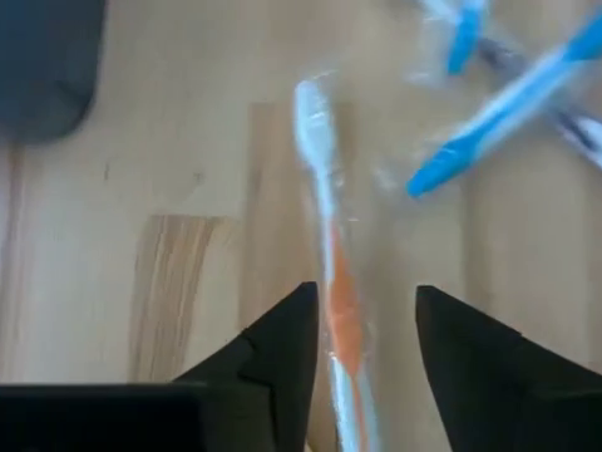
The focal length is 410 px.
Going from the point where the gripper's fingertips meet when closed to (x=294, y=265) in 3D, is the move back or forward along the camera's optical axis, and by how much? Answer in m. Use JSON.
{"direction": "forward", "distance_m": 0.050}

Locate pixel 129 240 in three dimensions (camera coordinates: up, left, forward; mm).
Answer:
(-6, 68, 168)

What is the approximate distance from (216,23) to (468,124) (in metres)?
0.113

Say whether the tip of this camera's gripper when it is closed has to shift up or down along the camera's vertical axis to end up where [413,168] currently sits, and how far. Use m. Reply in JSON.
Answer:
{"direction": "up", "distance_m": 0.042}

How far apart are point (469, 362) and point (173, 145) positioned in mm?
142

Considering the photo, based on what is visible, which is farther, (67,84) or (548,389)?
(67,84)

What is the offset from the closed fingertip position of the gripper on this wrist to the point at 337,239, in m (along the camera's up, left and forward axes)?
(0.015, 0.004, 0.045)

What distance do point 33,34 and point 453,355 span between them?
0.693 ft

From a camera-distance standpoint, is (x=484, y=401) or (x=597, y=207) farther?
(x=597, y=207)

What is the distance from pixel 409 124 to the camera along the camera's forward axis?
0.521 ft

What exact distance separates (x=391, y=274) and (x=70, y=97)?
0.153m

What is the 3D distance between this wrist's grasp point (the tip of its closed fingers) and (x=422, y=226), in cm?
5.7

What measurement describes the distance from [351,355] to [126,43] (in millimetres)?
160

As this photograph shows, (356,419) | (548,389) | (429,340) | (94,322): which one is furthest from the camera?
(94,322)

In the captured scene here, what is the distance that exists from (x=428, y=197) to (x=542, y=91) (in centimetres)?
5.6

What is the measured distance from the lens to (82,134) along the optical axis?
0.177 m

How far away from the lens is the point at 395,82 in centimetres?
16.2

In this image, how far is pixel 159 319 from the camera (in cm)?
16.3

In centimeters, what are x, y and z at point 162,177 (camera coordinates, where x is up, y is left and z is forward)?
(2.0, 5.6, 17.0)

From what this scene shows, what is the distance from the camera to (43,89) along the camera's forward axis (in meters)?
0.181

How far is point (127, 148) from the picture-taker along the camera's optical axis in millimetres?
173

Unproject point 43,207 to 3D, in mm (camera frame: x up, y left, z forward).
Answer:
(7, 106, 175)

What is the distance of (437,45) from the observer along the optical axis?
160 mm

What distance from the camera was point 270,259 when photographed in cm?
16.0

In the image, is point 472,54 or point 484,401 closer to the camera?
point 484,401

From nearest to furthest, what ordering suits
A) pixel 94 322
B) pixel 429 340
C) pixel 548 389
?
1. pixel 548 389
2. pixel 429 340
3. pixel 94 322

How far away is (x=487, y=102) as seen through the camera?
15.4cm
